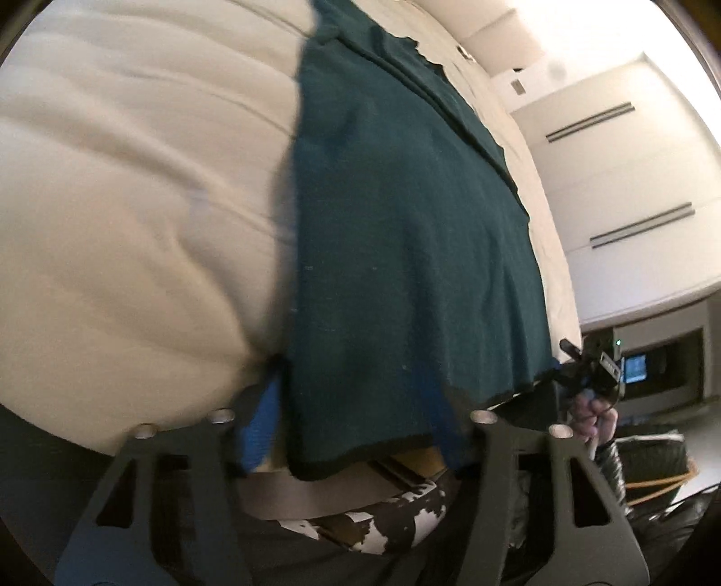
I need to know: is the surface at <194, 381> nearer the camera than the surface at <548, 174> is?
Yes
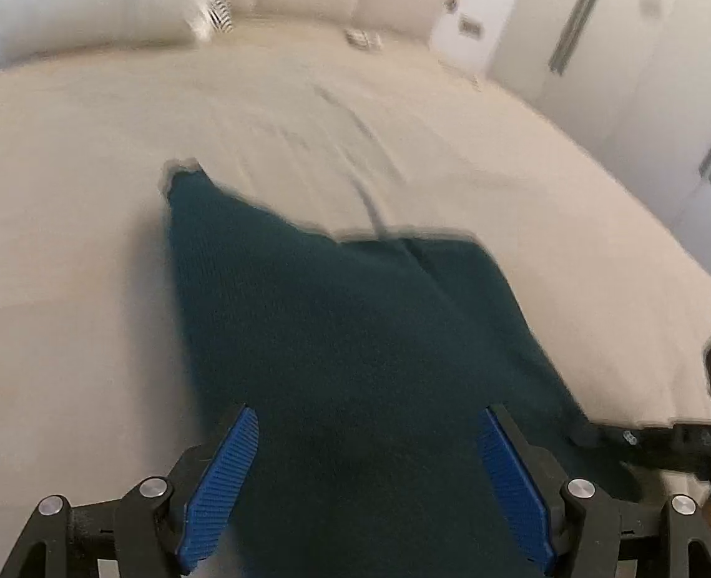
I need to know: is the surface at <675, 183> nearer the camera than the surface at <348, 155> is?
No
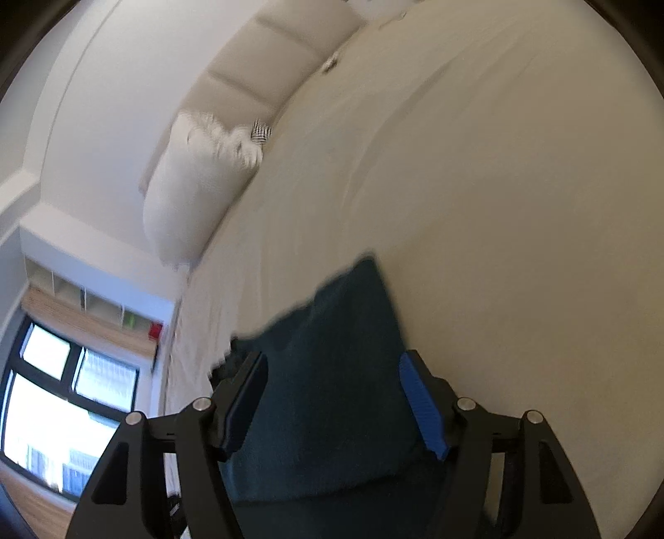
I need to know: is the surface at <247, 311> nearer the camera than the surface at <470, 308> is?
No
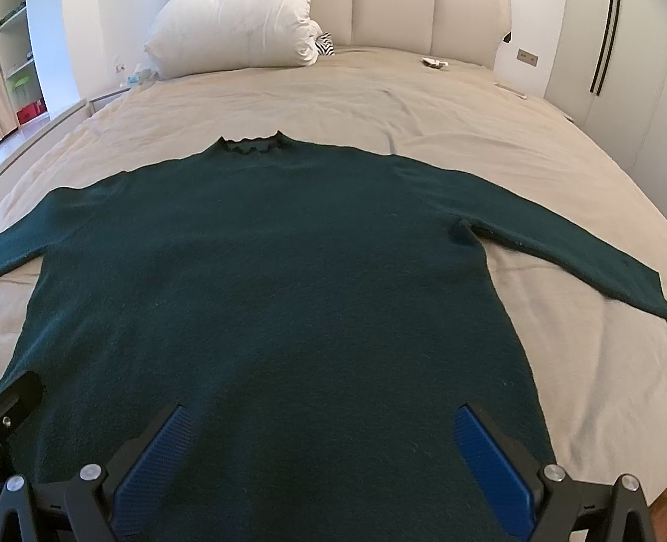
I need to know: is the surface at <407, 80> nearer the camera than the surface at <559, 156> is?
No
